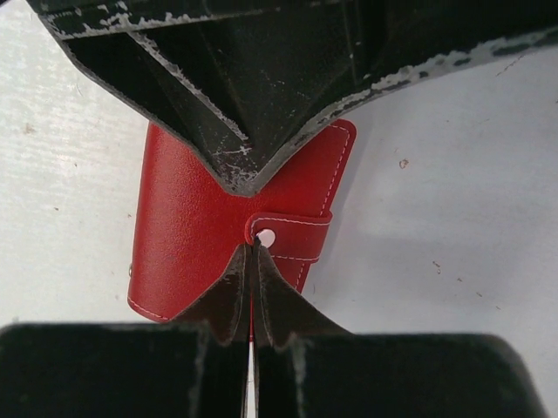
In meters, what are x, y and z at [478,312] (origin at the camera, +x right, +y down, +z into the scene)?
(0.104, 0.054, 0.204)

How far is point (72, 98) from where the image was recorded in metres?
0.148

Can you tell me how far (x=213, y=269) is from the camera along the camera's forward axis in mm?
156

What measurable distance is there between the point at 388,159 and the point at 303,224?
5.1 centimetres

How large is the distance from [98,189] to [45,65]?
54 mm

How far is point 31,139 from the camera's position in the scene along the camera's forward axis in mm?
152

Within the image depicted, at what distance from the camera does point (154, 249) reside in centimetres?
15.3

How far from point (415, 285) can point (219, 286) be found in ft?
0.425

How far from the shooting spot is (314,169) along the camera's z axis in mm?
144

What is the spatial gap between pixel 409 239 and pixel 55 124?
6.56 inches

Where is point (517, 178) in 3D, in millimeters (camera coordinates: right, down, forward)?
(108, -14, 177)

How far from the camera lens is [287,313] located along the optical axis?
8.1 centimetres

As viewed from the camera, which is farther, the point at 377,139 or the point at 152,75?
the point at 377,139

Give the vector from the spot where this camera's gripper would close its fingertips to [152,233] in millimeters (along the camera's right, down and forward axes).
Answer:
(-41, -7, 2)

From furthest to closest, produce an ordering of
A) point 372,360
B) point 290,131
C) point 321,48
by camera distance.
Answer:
1. point 290,131
2. point 321,48
3. point 372,360

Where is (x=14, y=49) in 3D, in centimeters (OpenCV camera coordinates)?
(-10.4, -6.3, 13.9)

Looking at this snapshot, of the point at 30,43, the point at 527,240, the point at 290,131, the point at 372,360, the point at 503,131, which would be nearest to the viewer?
the point at 372,360

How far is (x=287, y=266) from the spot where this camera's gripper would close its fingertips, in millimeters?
18

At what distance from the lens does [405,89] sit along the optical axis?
0.516ft

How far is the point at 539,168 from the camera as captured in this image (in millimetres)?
175

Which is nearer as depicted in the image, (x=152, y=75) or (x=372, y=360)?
(x=372, y=360)

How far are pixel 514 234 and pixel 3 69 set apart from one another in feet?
0.780

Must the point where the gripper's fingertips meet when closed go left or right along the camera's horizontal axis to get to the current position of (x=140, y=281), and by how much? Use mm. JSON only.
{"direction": "left", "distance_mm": 49}

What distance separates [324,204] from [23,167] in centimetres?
13.1

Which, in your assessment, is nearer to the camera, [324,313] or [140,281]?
[140,281]

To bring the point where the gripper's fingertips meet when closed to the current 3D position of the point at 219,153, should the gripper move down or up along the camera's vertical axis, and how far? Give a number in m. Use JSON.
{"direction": "up", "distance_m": 0.034}

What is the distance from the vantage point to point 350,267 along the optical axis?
0.187m
